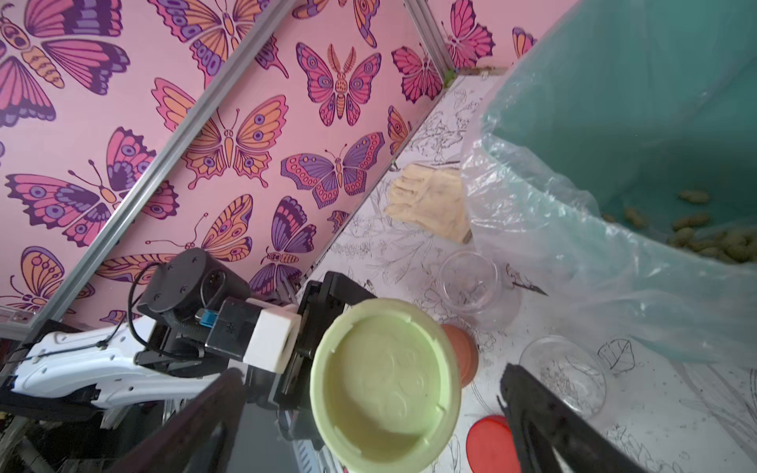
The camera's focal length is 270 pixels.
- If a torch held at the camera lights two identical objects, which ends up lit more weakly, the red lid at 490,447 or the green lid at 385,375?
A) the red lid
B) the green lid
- A)
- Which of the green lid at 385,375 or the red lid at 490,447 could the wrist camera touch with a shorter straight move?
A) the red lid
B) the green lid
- B)
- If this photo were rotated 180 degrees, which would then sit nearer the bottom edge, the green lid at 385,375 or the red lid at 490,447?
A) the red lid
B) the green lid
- B)
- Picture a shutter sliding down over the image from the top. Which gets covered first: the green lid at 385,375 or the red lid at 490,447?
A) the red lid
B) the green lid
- B)
